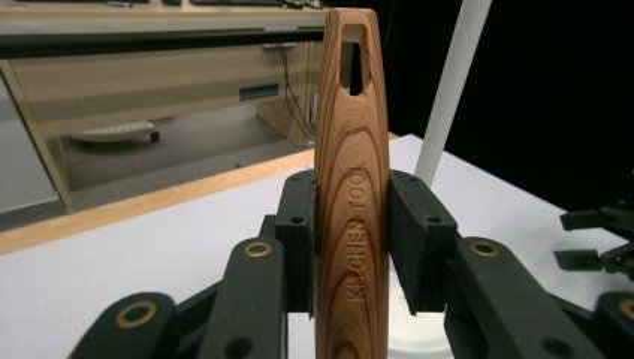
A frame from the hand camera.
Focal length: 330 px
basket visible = nope
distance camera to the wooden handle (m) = 0.093
